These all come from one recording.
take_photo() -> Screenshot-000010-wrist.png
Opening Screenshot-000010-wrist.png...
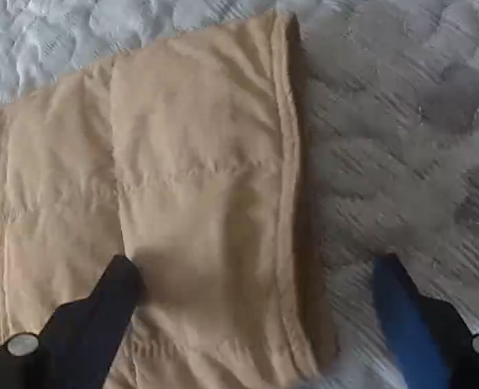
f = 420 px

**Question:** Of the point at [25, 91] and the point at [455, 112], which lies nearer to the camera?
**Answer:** the point at [455, 112]

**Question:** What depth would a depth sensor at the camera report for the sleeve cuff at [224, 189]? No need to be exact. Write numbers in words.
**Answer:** eleven centimetres

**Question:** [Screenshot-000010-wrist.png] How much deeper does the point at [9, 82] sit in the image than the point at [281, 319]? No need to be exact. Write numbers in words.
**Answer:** seven centimetres

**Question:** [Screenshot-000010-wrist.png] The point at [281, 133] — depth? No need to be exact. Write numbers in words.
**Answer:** eleven centimetres

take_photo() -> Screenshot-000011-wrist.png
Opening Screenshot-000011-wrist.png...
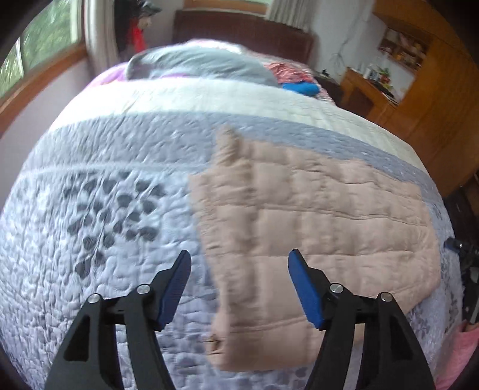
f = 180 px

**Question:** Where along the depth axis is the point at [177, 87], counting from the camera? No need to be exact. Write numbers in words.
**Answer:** thirty-nine centimetres

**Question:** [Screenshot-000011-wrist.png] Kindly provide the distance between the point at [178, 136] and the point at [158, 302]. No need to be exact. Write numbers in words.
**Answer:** twenty-eight centimetres

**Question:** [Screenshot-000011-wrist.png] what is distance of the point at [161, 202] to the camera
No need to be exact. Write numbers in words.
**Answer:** twenty-two centimetres

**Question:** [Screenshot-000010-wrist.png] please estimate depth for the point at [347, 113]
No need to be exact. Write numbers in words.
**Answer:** twelve centimetres

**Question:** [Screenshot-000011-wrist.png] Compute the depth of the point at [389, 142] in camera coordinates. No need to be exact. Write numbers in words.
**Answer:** forty-nine centimetres

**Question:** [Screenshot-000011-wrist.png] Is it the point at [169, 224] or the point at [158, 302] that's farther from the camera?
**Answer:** the point at [169, 224]

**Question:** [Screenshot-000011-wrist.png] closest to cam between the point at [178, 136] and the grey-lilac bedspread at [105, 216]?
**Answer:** the grey-lilac bedspread at [105, 216]

